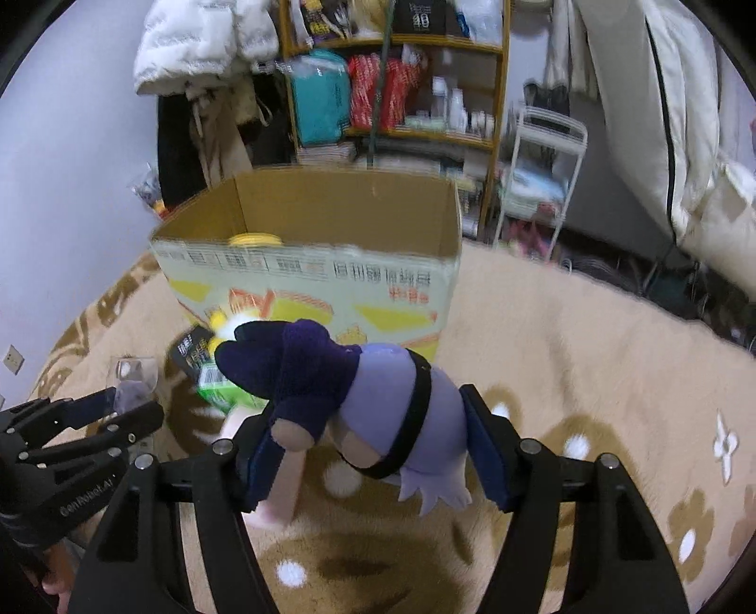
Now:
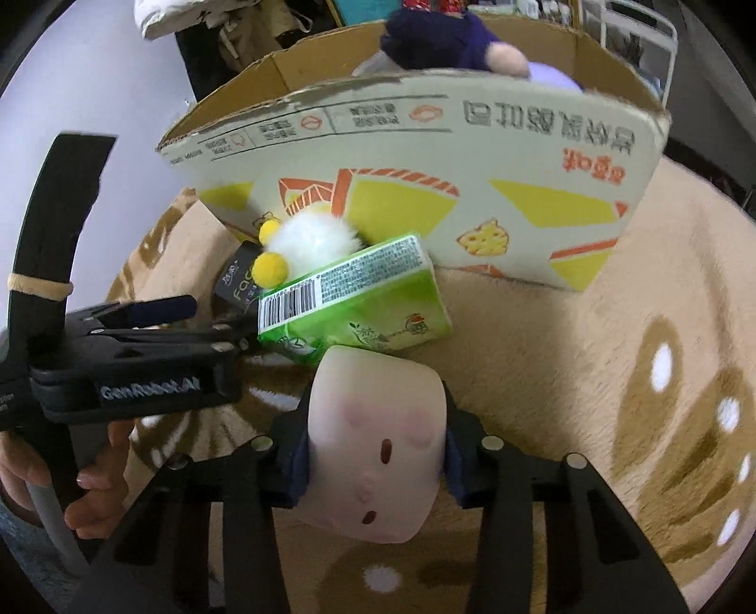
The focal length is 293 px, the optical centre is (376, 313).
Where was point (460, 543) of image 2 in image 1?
[344, 539]
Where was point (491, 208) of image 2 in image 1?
[353, 319]
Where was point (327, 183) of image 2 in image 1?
[259, 296]
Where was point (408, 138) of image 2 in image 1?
[306, 279]
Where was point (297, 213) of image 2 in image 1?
[238, 312]
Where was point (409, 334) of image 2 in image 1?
hidden
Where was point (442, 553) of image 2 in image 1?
[332, 548]
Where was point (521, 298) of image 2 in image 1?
hidden
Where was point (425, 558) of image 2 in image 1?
[321, 552]
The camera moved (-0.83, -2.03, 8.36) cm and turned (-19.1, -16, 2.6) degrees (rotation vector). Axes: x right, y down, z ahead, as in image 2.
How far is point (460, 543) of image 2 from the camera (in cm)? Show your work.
Match in image 1: (344, 539)
Lens distortion: too large to triangulate
Depth ≈ 10.6 cm
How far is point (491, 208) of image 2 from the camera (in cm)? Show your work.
Match in image 1: (353, 319)
Lens distortion: too large to triangulate
Depth ≈ 10.6 cm
